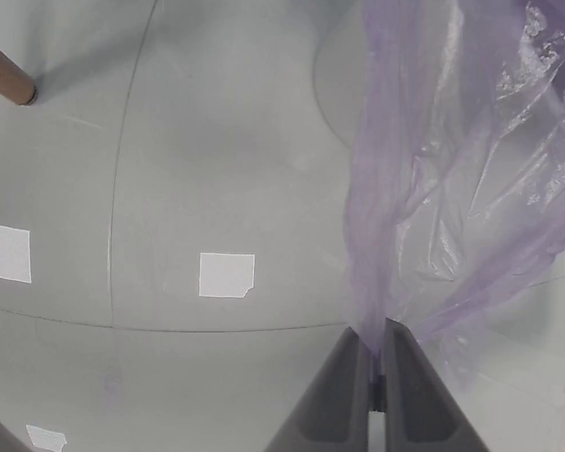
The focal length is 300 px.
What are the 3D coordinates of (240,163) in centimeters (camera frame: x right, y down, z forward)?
(-4.2, -6.0, 29.0)

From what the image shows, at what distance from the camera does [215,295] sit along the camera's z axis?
0.995 feet

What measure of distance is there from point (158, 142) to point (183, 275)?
126 mm

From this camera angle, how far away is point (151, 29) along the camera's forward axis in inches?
9.86

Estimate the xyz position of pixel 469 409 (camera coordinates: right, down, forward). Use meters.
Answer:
(0.294, 0.337, 0.410)

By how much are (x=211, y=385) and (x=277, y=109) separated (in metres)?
0.299

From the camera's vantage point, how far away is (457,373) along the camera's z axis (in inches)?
15.62

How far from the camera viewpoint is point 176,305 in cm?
29.6

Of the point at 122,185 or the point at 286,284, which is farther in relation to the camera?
the point at 286,284

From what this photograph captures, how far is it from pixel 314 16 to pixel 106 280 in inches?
13.68

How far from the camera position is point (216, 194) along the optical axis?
0.290 meters

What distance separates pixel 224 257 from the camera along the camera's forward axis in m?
0.300

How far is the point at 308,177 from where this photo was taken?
0.307m

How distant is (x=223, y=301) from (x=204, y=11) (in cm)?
29.2

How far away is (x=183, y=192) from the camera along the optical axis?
0.930 ft

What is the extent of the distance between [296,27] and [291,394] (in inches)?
16.41

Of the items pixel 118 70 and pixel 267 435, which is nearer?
pixel 118 70

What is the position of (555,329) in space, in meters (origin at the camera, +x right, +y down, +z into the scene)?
(0.567, 0.263, 0.457)

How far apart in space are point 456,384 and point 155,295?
447mm

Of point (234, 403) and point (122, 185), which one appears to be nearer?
point (122, 185)

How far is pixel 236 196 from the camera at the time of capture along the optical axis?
29.4cm
